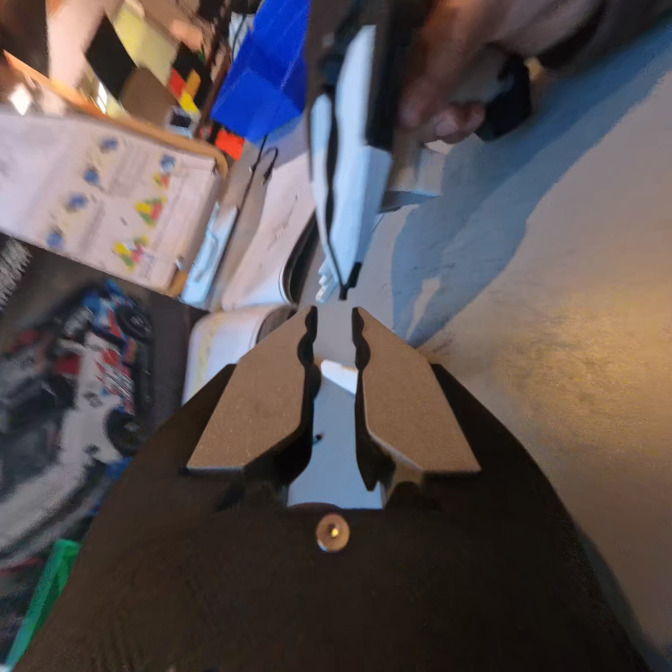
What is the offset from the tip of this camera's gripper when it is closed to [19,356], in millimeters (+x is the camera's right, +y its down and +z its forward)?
(-355, 38, 163)

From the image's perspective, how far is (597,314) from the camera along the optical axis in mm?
128

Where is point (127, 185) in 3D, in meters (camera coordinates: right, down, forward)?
(-0.370, -0.267, 0.500)

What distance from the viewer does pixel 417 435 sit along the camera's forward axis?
7.1 centimetres

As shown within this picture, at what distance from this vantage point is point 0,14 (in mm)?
3967

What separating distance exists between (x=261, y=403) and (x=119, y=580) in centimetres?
4.2

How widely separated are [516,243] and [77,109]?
750.4 cm

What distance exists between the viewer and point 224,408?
3.09 inches

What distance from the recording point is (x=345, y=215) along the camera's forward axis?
0.135 meters

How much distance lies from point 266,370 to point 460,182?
20.4cm

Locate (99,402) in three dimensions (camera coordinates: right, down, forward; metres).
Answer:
(-0.307, 0.086, 0.366)

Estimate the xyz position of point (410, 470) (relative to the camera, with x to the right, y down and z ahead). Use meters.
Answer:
(0.017, 0.031, 0.064)

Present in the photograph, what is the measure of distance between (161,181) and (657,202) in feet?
2.120

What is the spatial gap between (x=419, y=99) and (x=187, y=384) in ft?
1.340

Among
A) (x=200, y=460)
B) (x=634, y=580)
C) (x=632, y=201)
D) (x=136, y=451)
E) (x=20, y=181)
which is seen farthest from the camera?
(x=20, y=181)

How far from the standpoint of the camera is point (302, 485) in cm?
22.2

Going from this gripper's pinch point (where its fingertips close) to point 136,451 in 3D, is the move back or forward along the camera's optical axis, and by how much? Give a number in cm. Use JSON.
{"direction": "forward", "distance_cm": 24.1}

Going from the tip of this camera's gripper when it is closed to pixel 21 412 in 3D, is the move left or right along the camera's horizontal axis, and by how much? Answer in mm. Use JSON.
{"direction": "left", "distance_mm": 355}

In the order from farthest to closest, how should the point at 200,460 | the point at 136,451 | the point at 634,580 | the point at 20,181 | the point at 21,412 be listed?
the point at 20,181, the point at 136,451, the point at 21,412, the point at 634,580, the point at 200,460

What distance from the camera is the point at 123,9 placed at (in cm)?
490.3

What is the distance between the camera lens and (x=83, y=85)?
493.5 cm

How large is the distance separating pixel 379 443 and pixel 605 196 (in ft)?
0.562

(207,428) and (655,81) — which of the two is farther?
(655,81)

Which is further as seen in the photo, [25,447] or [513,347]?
[25,447]

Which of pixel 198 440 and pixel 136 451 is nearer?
pixel 198 440

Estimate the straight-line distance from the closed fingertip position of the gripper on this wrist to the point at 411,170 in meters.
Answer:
0.078

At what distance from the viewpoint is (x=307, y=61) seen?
157 millimetres
